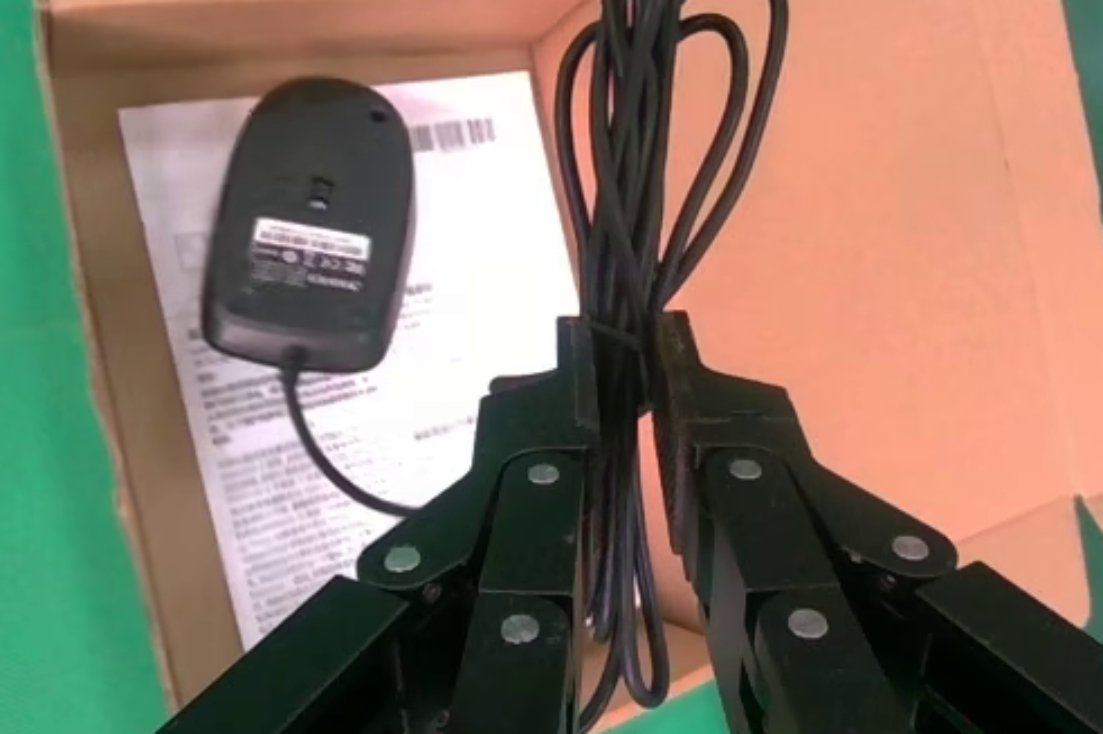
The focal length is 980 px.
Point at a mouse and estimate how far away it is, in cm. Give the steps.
Position in the image: (308, 221)
Edges: (284, 376), (343, 82)
Size in pixels = sqrt((343 - 284)^2 + (376 - 82)^2) = 300 px
True size: about 9.6 cm
Depth = focal length * true size / size in pixels = 980 * 9.6 / 300 = 31.4 cm
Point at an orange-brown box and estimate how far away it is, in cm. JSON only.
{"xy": [88, 306], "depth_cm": 28.9}
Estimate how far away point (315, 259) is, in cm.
30.2
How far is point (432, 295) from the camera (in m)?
0.349
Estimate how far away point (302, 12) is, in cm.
29.3
